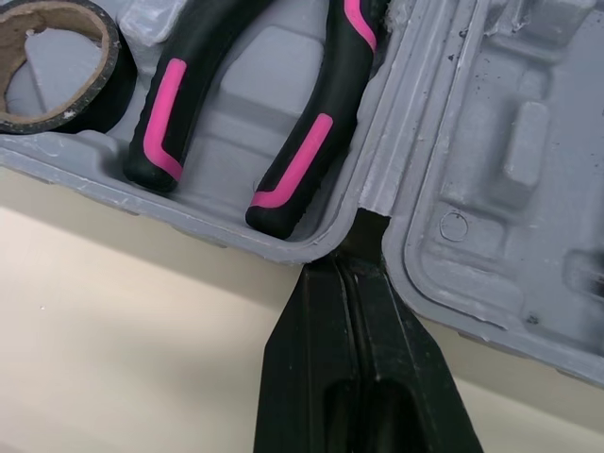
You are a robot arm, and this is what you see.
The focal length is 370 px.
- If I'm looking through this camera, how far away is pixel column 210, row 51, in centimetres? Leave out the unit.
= 9.6
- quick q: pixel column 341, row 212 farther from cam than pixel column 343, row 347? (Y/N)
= Y
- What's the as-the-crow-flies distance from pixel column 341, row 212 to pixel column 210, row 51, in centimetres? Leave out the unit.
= 5.5
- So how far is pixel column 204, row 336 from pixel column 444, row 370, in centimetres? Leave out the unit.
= 6.4
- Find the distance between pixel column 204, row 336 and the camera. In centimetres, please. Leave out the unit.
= 10.0
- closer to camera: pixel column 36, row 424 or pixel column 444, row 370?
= pixel column 444, row 370
